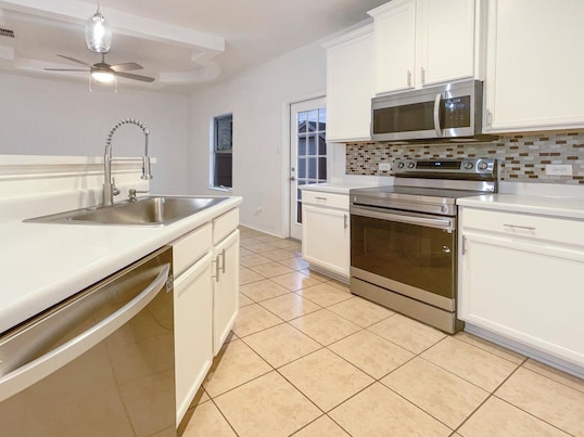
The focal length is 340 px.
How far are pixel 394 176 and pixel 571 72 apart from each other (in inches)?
56.6

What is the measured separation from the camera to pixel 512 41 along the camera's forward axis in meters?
2.10

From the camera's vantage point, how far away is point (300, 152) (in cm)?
458

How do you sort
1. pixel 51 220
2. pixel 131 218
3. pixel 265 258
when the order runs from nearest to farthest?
pixel 51 220, pixel 131 218, pixel 265 258

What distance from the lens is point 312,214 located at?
10.6ft

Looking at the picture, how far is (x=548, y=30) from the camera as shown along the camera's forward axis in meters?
1.96

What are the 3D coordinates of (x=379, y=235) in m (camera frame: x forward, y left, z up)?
(2.55, -0.64, -0.13)

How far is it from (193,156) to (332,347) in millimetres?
6148

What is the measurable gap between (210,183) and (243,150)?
5.07 feet

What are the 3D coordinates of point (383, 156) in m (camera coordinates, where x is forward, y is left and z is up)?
(3.34, -0.88, 0.60)

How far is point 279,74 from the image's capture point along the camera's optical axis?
4734 millimetres

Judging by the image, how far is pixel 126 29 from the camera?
11.7 ft

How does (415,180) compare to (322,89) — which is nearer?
(415,180)

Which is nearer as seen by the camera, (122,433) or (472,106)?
(122,433)

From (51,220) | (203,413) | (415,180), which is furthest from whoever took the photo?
(415,180)

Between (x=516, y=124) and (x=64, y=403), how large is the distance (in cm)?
248

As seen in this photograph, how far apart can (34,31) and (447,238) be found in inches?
193

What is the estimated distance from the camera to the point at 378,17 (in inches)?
108

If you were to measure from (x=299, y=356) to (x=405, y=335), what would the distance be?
28.3 inches

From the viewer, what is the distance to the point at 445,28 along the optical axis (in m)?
2.35

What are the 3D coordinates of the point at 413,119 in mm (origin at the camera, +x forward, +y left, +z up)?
(2582, -902, 738)

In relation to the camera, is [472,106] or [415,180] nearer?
[472,106]

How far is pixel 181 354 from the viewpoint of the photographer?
125 cm
